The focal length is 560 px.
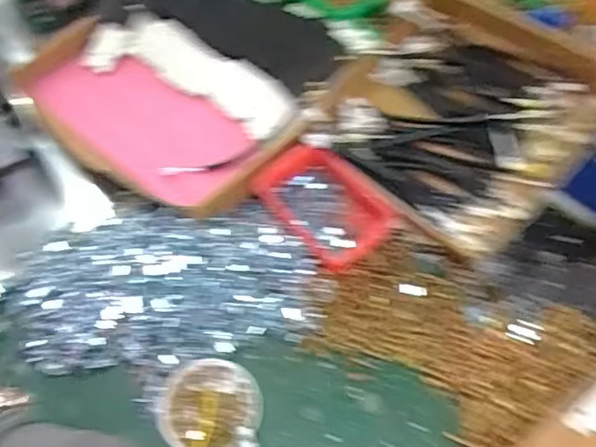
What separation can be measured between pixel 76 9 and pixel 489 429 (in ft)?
3.070

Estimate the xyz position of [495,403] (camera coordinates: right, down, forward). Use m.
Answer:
(0.202, 0.184, 0.589)

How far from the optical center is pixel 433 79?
29.81 inches

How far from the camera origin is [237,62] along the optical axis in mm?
890

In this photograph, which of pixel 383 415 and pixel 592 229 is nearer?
pixel 383 415

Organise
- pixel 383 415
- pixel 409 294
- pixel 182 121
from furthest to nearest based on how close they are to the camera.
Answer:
pixel 182 121 → pixel 409 294 → pixel 383 415

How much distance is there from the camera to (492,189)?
684 mm

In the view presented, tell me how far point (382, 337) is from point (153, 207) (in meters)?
0.328

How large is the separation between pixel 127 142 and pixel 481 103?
492 millimetres

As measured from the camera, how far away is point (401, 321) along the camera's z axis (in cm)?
64.7

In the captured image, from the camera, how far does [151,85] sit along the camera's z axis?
892 mm

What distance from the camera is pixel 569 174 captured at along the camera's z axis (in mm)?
646

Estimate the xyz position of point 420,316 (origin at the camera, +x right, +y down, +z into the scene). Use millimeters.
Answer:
(140, 106, 650)

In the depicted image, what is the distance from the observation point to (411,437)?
586mm

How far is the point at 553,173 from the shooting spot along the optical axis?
0.656 meters

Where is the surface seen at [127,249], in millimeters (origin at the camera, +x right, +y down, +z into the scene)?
(-204, 31, 650)

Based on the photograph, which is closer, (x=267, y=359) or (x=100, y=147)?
(x=267, y=359)

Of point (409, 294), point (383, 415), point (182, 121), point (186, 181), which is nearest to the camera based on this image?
point (383, 415)

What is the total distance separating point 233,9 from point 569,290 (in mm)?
695

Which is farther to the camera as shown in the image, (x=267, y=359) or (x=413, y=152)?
(x=413, y=152)

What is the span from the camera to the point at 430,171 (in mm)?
712

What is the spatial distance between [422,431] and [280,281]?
0.221 m

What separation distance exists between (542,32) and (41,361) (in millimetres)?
718
